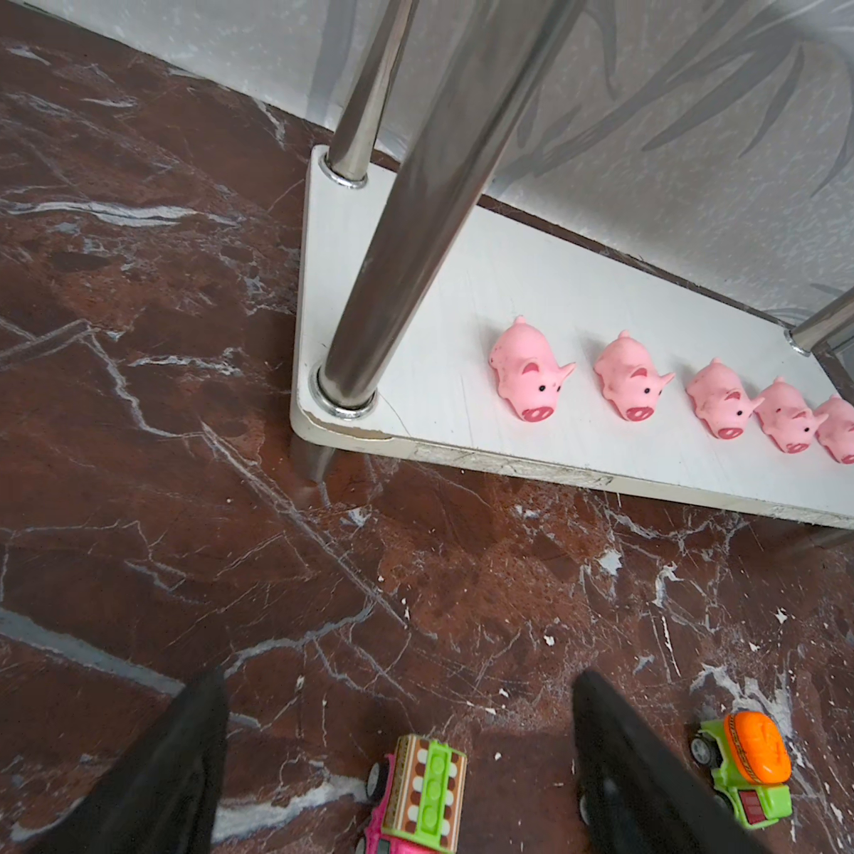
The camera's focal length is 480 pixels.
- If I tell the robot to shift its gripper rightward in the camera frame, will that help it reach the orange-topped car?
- Yes
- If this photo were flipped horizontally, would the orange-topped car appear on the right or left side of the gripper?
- Left
